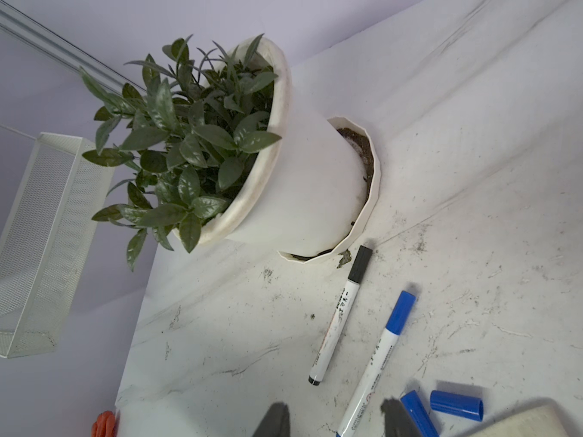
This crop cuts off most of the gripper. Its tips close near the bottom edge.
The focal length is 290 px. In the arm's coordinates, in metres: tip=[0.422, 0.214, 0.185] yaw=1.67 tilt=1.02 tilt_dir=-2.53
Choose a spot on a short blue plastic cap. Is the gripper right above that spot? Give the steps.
Short blue plastic cap: pixel (462, 405)
Where the gripper would land: (468, 389)
Gap right in the picture ≈ -0.003 m
Gap up in the picture ≈ -0.010 m
Picture right, in the arm's axes = (cos(yaw), sin(yaw)) = (cos(1.67), sin(1.67)) = (-0.099, 0.995)
Picture up, in the arm's axes = (-sin(yaw), cos(yaw)) = (-0.995, -0.099)
Move = gap right × picture right + gap up × picture up = -0.003 × (-0.099, 0.995) + (-0.010) × (-0.995, -0.099) = (0.010, -0.002) m
Target = tip + move = (0.422, 0.214) + (0.010, -0.002) = (0.432, 0.212) m
Distance to move = √(0.010² + (-0.002)²) = 0.010 m
Lined up (within 0.02 m)? 0.010 < 0.02, so yes
